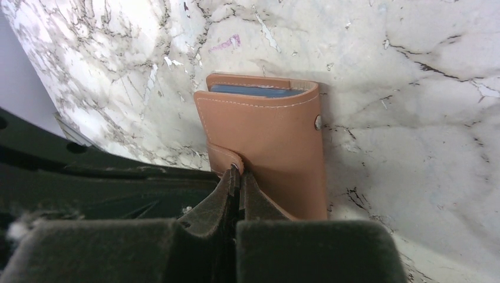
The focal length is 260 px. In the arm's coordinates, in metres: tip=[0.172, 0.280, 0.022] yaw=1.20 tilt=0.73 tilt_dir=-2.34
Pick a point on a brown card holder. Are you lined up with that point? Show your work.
Brown card holder: at (263, 130)
Going straight down, the gripper lands at: (262, 159)
Gap right in the picture ≈ 0.014 m
Gap up in the picture ≈ 0.036 m
Picture right, in the arm's axes = (cos(yaw), sin(yaw)) = (cos(1.20), sin(1.20)) = (0.362, 0.932)
Picture up, in the arm's axes = (-sin(yaw), cos(yaw)) = (-0.932, 0.362)
Move = gap right * picture right + gap up * picture up = 0.014 * (0.362, 0.932) + 0.036 * (-0.932, 0.362) = (-0.028, 0.026) m
Target = tip + move = (0.172, 0.280) + (-0.028, 0.026) = (0.144, 0.306) m
Distance to move = sqrt((-0.028)^2 + 0.026^2) = 0.038 m
Lined up (within 0.02 m)? 0.038 >= 0.02, so no
